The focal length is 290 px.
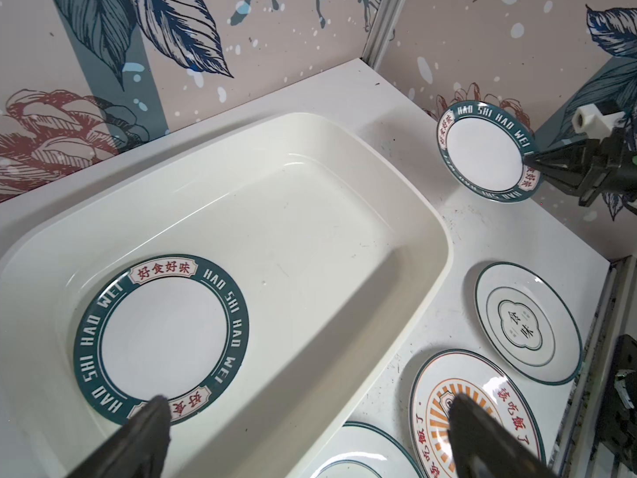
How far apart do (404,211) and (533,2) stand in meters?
0.44

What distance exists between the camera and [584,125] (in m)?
0.47

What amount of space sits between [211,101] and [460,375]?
1.896 ft

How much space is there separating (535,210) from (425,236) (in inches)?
14.05

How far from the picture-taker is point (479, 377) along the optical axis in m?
0.42

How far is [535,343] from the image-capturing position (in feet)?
1.55

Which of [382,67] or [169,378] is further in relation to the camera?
[382,67]

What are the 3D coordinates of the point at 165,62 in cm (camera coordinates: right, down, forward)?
(-22.9, -24.4, 43.2)

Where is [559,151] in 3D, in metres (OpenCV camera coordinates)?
(0.366, -0.124, 0.463)

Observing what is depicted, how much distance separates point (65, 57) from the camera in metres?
0.34

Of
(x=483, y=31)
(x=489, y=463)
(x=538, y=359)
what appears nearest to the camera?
(x=489, y=463)

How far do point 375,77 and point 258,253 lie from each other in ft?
1.80

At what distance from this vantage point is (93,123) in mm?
409

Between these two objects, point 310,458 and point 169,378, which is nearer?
point 310,458

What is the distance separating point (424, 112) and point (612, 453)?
644mm

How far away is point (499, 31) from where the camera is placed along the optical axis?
595 mm

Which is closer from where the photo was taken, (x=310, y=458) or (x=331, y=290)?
(x=310, y=458)

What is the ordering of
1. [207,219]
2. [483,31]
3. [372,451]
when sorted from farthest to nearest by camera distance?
[483,31], [207,219], [372,451]

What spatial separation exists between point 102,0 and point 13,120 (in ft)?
0.56

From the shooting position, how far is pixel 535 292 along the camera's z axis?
0.52m

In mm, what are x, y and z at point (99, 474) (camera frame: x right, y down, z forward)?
(-48, 48, 63)

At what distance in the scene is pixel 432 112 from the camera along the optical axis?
0.77 meters

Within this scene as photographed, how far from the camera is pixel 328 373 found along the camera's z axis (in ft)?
1.21
